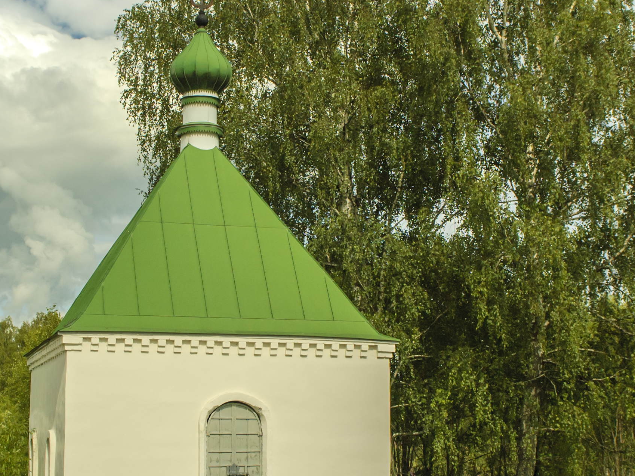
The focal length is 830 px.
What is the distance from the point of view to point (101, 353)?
32.6 feet

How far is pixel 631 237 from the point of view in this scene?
47.3 feet

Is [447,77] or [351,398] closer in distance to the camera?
[351,398]

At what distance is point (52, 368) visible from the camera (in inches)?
424

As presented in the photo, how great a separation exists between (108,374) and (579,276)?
8.08m

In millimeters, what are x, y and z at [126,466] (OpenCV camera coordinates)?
(-2290, 2734, 9815)

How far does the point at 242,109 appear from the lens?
1669 centimetres

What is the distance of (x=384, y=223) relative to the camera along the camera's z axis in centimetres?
1637

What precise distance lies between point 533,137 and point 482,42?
212 centimetres

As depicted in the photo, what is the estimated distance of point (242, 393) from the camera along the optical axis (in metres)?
10.4

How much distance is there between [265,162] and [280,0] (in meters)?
3.59

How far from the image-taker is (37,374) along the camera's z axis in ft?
39.2

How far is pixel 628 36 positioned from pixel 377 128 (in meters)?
4.73

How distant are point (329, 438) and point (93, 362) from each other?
10.4 ft

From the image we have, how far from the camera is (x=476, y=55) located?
50.0 ft

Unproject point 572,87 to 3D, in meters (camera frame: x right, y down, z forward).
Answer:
(4.40, -2.60, 14.68)

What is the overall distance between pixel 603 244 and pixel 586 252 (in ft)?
2.04

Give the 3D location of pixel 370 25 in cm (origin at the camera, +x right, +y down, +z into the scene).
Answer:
(104, -420, 1662)

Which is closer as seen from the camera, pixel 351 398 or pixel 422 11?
pixel 351 398

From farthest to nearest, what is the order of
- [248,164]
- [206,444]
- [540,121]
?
[248,164] → [540,121] → [206,444]

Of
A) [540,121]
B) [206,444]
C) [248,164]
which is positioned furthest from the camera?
[248,164]

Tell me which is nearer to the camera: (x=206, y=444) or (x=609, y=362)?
(x=206, y=444)

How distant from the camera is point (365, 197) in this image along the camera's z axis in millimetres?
17333
